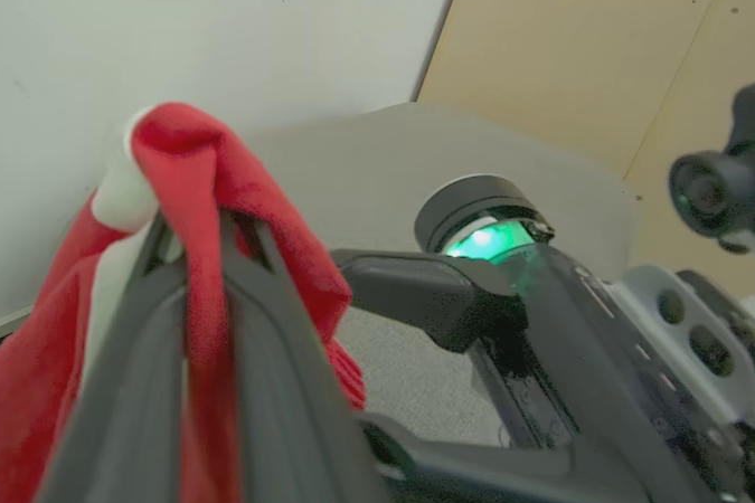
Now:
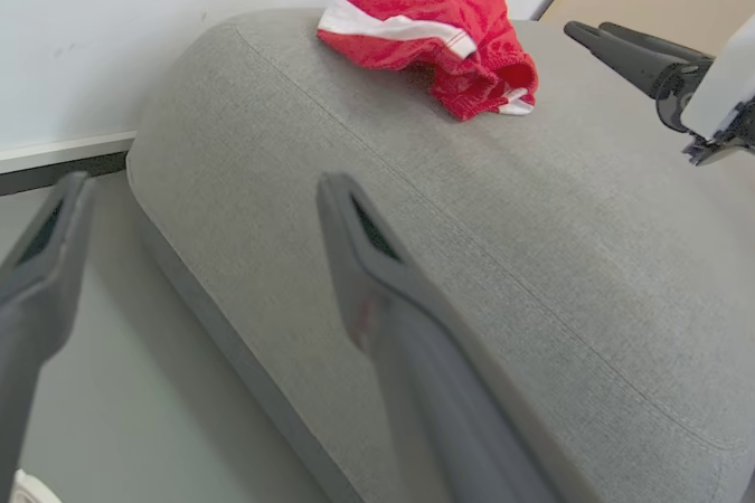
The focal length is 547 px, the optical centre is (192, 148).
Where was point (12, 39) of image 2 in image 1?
out of view
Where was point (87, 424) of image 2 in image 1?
out of view
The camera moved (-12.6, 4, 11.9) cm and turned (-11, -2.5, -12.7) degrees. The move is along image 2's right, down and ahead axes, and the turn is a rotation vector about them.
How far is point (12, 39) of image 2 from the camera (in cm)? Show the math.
In image 1: out of view, so can't triangulate
Estimated depth ≈ 53.7 cm
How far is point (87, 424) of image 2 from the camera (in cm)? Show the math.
In image 1: out of view, so can't triangulate
Estimated depth ≈ 48.0 cm
